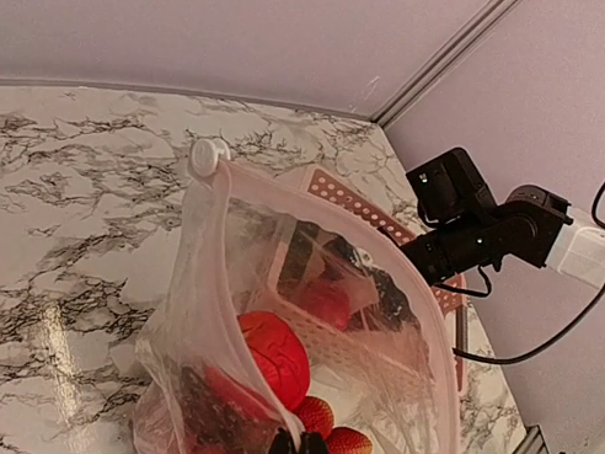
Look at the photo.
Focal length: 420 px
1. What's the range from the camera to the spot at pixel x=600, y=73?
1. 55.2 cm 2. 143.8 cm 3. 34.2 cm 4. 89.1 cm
1.
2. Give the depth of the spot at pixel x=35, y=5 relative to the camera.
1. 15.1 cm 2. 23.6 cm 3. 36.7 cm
3.
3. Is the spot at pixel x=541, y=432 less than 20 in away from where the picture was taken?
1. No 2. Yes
1.
